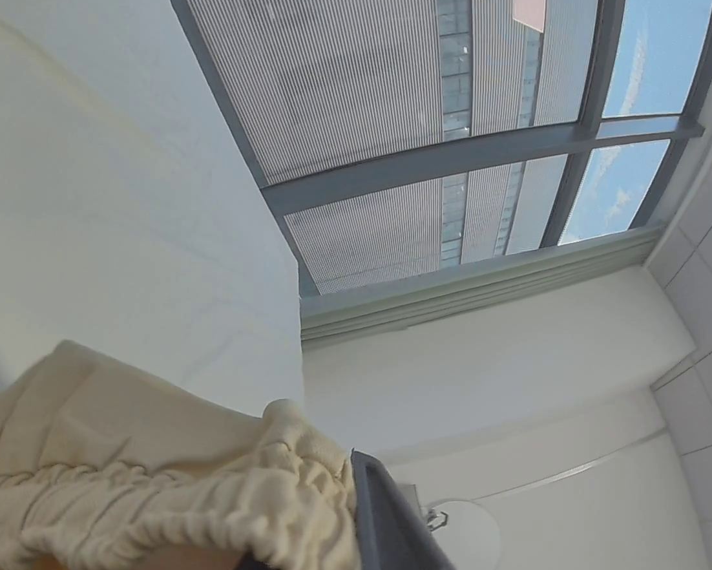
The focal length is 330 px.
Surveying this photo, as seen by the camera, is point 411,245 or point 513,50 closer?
point 513,50

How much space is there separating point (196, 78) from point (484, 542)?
307.5 centimetres

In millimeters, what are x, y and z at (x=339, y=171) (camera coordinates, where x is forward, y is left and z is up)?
(1463, 71, 510)

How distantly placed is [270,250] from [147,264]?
77.5cm

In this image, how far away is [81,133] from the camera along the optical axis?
36.7cm

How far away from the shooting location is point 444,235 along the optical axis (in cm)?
179.9

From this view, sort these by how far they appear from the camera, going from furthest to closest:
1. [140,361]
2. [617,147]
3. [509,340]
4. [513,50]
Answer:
[509,340] > [617,147] > [513,50] > [140,361]

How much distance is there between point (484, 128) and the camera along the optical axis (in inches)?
55.96

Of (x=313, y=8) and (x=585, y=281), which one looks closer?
(x=313, y=8)

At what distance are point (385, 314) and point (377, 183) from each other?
33.99 inches

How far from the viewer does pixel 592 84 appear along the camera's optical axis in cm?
123.1

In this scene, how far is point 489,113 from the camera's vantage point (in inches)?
53.41

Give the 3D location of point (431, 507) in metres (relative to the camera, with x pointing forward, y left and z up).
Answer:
(2.146, -0.564, -1.612)

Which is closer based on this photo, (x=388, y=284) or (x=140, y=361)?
(x=140, y=361)

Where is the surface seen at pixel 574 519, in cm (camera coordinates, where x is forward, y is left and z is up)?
(190.8, -162.3, -170.8)

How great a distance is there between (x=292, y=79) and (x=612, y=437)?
10.309ft

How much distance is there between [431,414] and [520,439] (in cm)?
94.3

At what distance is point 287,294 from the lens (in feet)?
4.48

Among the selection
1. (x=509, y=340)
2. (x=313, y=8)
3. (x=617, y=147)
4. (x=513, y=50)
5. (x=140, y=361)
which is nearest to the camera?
(x=140, y=361)

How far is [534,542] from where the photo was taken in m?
1.89

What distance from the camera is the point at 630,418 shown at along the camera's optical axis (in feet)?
7.09

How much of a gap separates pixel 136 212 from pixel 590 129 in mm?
1893

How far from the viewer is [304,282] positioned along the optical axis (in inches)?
73.96
